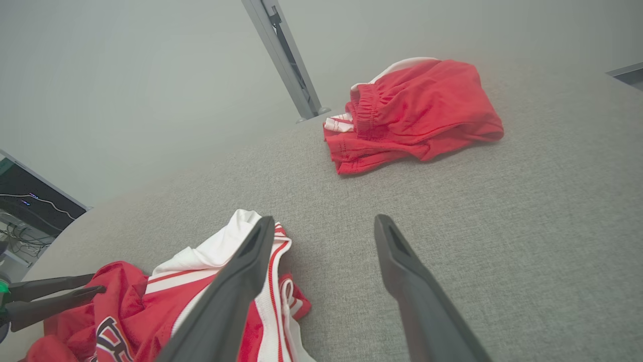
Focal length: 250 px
Where is the red cloth at <423, 112> relative to the garment at <119, 330> in the image, left or right?
Answer:
right
Judging by the image, which way, down or up, should the red cloth at <423, 112> go to reach the garment at <119, 330>?
Answer:
down
Looking at the gripper camera image, is the red cloth at <423, 112> wider than 30 centimetres? Answer yes or no.
Answer:
no
